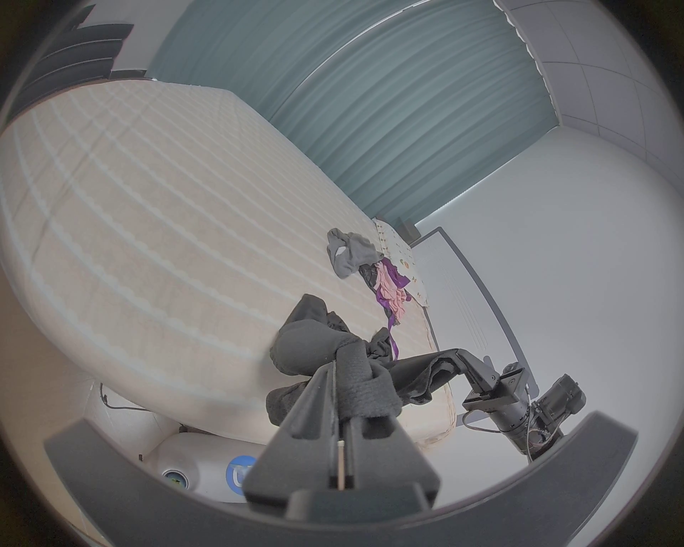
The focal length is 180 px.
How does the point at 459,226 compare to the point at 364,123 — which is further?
the point at 459,226

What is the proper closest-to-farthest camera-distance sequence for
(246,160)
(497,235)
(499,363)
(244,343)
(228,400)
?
(228,400), (244,343), (246,160), (499,363), (497,235)

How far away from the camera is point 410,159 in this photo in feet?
4.742

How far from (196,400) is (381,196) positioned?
188.7 cm

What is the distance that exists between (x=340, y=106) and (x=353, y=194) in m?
0.793

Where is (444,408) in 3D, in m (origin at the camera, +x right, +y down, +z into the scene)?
(0.504, 0.661, 0.703)

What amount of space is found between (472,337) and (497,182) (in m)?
1.486

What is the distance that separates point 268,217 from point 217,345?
37.2 centimetres

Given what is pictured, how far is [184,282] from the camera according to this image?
24.0 centimetres

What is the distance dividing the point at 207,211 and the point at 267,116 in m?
1.495

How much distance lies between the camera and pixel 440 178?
154.0cm

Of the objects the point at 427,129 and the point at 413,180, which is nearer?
the point at 427,129

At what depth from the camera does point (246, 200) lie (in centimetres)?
45.2

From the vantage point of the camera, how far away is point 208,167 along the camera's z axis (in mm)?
390

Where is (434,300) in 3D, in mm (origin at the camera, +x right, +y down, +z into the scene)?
(656, 192, 1206)

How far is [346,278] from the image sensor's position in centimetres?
65.8

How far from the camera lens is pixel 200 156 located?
383 mm

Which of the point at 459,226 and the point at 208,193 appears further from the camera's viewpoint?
the point at 459,226

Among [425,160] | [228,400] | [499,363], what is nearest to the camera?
[228,400]

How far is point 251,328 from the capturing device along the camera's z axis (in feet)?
0.976

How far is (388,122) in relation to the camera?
4.061ft

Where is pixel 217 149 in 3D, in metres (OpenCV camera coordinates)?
(-0.397, -0.397, 0.452)

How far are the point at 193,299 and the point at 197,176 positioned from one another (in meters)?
0.325
